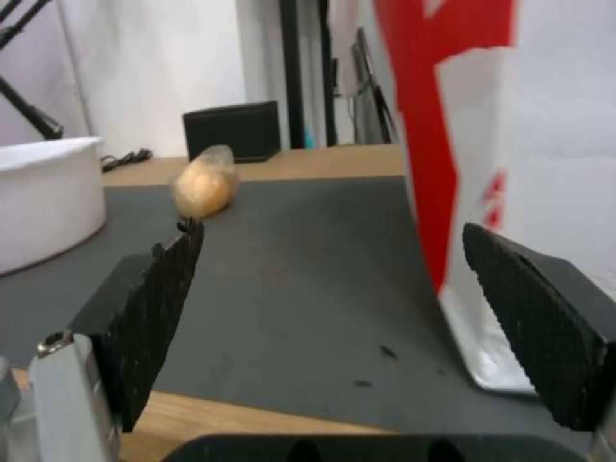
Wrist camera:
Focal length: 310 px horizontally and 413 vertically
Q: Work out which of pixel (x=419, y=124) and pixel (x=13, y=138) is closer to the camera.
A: pixel (x=419, y=124)
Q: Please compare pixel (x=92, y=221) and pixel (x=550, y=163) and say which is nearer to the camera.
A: pixel (x=550, y=163)
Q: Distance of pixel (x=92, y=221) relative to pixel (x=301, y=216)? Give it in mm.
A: 284
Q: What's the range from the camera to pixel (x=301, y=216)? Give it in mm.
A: 416
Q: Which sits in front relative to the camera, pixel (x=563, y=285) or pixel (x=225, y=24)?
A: pixel (x=563, y=285)
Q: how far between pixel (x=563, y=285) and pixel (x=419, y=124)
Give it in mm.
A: 135
